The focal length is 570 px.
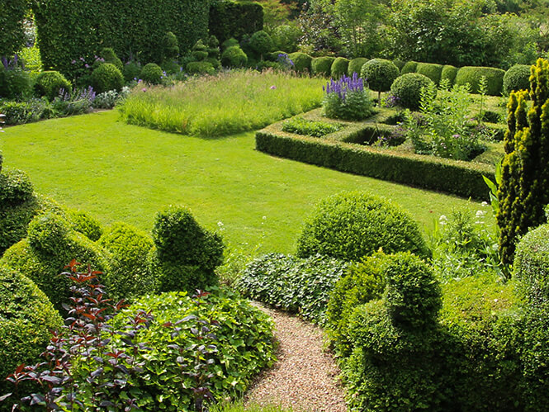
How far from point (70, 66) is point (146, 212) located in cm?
1024

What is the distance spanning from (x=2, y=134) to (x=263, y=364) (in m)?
10.1

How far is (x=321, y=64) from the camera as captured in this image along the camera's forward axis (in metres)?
19.4

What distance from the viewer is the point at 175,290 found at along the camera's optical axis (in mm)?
5538

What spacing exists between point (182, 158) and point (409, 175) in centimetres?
446

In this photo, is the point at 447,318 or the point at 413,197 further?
the point at 413,197

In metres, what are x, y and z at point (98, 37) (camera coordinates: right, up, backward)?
(-5.51, 5.26, -17.80)

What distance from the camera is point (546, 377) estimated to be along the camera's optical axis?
3.81 m

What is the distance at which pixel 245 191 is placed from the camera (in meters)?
9.84

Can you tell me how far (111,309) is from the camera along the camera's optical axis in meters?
5.00

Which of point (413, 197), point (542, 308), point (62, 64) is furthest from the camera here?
point (62, 64)

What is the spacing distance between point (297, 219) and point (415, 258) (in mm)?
4510

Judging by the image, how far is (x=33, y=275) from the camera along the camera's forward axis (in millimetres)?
4673

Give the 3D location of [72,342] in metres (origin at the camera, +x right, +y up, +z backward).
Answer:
(-1.47, -0.99, -4.02)

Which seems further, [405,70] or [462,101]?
[405,70]

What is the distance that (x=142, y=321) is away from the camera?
4458mm

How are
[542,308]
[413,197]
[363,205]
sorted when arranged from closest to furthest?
1. [542,308]
2. [363,205]
3. [413,197]

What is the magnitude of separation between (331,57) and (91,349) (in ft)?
57.5

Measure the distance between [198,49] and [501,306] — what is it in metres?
17.8

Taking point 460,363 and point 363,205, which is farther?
point 363,205

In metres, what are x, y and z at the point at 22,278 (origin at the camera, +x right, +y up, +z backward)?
(-1.90, -0.55, -4.20)

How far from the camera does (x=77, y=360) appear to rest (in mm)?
3904

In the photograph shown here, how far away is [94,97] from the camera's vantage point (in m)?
15.6
